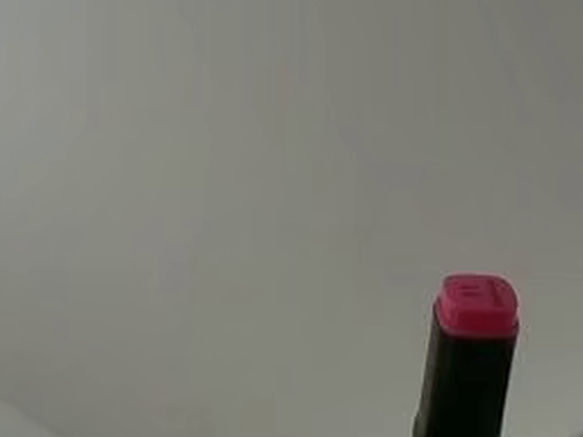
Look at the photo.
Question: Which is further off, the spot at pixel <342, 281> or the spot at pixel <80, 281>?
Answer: the spot at pixel <80, 281>

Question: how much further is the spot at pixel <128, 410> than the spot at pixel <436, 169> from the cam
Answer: 37.8 cm

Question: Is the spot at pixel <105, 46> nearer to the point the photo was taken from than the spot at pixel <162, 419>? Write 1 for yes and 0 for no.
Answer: 1

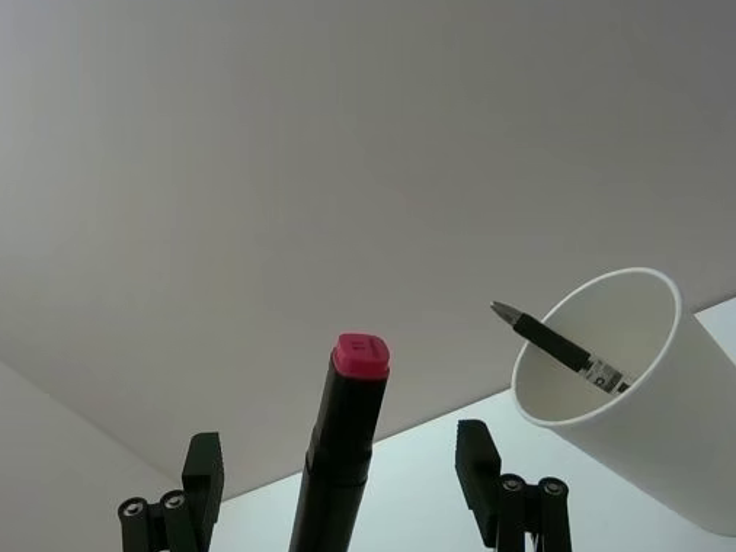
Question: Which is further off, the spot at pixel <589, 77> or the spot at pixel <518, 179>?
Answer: the spot at pixel <518, 179>

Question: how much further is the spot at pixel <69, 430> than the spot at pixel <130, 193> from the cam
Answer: 28.3 cm

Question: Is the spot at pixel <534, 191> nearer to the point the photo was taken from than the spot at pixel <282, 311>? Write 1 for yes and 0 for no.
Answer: 1

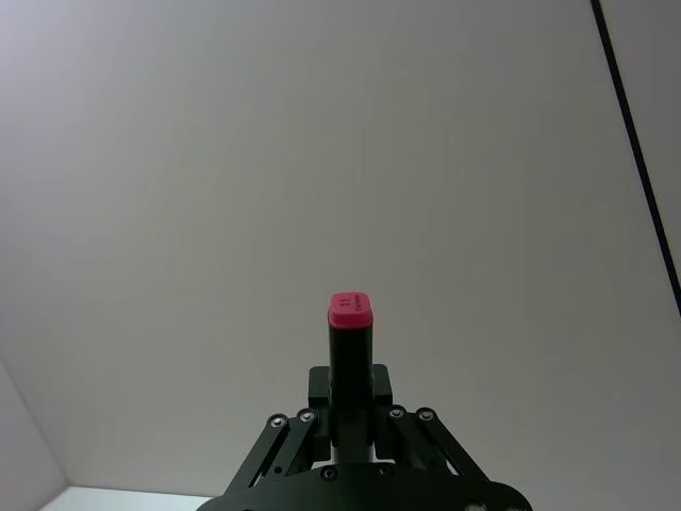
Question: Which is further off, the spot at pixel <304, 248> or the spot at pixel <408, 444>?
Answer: the spot at pixel <304, 248>

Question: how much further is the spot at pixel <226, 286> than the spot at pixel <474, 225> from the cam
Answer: 14.0 cm

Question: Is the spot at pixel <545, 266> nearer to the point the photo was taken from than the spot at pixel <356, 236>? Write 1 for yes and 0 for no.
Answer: 1

